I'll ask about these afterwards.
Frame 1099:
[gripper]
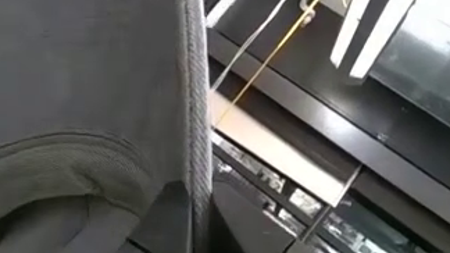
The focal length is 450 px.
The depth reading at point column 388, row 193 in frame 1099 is 389 centimeters.
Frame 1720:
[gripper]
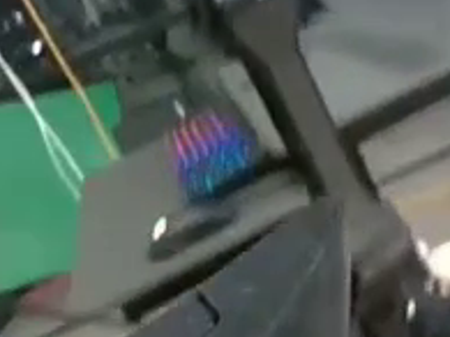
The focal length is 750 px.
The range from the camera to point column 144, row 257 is 112 centimeters.
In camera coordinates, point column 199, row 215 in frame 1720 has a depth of 110 centimeters.
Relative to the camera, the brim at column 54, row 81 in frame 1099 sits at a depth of 15 centimeters.
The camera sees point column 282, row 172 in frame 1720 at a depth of 111 centimeters.
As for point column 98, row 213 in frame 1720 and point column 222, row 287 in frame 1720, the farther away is point column 98, row 213 in frame 1720.
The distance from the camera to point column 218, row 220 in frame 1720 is 108 centimeters.
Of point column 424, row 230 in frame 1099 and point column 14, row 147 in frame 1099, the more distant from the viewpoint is point column 424, row 230 in frame 1099.
